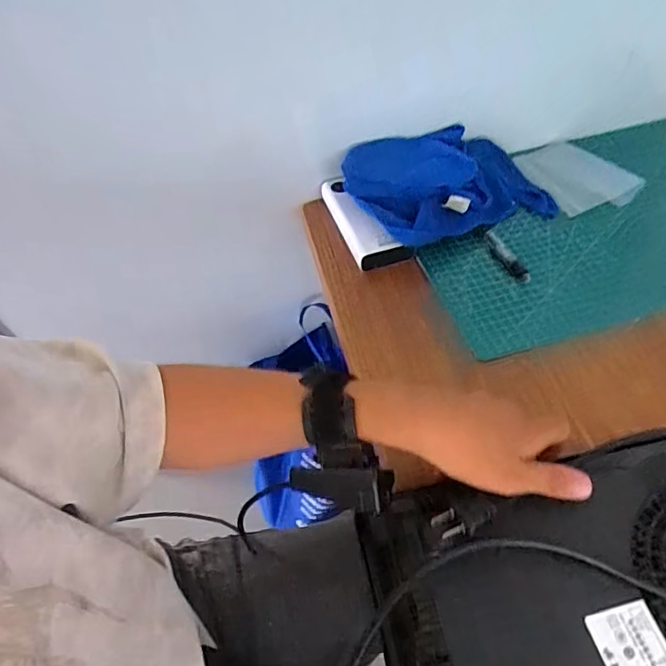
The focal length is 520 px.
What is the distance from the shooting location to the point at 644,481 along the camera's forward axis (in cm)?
37.1

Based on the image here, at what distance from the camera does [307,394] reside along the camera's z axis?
1.125ft

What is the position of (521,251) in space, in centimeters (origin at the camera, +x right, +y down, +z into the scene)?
(20.9, -9.0, 57.1)

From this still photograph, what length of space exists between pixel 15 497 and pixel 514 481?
29.6 cm

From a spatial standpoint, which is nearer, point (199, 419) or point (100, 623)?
point (100, 623)

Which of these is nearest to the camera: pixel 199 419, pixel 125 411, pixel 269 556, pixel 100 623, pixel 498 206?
pixel 100 623

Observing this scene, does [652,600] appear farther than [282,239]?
No

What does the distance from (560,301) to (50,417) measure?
0.478 m

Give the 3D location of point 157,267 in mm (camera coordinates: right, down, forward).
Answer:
(-261, -98, 767)

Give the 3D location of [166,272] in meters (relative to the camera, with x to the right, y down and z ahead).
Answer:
(-0.251, -0.091, 0.776)

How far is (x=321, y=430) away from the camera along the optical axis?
13.55 inches

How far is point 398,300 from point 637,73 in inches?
17.86

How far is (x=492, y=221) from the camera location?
23.22 inches

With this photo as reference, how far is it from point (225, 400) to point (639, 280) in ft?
1.488

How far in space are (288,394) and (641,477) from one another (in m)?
0.262

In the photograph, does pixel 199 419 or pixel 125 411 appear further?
pixel 199 419

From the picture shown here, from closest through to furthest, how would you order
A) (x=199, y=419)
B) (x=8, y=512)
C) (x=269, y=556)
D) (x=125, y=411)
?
(x=8, y=512)
(x=125, y=411)
(x=199, y=419)
(x=269, y=556)

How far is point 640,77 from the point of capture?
0.679m

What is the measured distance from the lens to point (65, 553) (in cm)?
29.0

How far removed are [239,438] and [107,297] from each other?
536 millimetres

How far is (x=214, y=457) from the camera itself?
39.0cm

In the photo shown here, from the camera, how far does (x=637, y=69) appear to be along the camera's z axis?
66.7 cm

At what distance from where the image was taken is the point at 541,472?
346 millimetres
